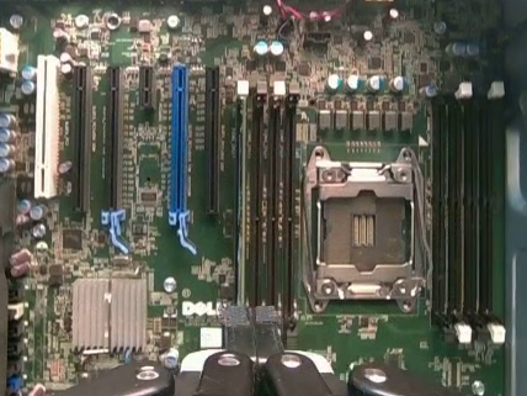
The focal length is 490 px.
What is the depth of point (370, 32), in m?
0.298
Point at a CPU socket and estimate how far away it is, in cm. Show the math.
Location: (363, 248)
Edge pixels: (364, 163), (364, 300)
Size in the image = 300 - 163 = 137 px
Actual size ≈ 8.5 cm
Distance = focal length * actual size / size in the image = 490 * 8.5 / 137 = 30.4 cm
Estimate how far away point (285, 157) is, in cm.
30.5
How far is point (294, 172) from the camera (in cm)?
30.5
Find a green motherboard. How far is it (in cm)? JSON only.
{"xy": [281, 94], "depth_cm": 28.9}
